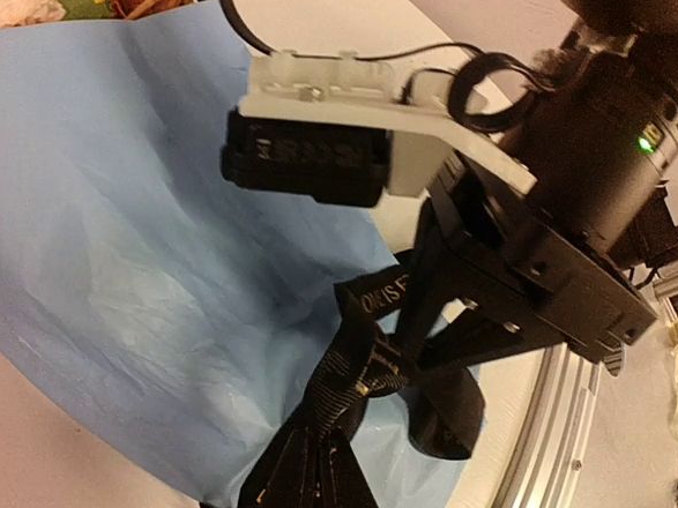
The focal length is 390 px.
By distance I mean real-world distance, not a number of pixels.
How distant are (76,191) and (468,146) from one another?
128 mm

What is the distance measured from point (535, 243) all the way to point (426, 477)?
0.499 ft

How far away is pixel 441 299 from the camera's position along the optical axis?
126 millimetres

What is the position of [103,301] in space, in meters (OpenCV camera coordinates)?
(-0.080, 0.017, 0.117)

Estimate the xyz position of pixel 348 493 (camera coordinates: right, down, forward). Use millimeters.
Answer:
(2, 45, 64)

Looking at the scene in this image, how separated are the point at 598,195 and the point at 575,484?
336mm

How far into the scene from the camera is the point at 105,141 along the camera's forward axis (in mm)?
128

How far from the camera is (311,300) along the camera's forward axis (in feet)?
0.61

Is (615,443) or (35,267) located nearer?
(35,267)

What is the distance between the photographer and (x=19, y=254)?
10.4 centimetres

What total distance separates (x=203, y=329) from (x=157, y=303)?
0.02 m

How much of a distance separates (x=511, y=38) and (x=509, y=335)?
21.02 inches

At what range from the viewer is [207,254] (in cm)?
15.0

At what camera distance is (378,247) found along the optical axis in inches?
9.47

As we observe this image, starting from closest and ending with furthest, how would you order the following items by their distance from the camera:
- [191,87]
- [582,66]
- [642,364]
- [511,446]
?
[582,66] → [191,87] → [511,446] → [642,364]

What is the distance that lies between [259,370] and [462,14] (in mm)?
581

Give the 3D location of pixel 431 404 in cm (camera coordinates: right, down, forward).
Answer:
(4.3, 7.0, 17.0)

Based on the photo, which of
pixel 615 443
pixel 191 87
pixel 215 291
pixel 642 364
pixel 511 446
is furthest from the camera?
pixel 642 364

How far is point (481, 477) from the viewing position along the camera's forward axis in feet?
0.84

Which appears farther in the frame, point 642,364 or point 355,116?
point 642,364

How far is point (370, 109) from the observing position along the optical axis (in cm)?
9.6

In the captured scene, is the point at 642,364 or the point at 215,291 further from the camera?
the point at 642,364

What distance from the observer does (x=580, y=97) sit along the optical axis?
96 millimetres
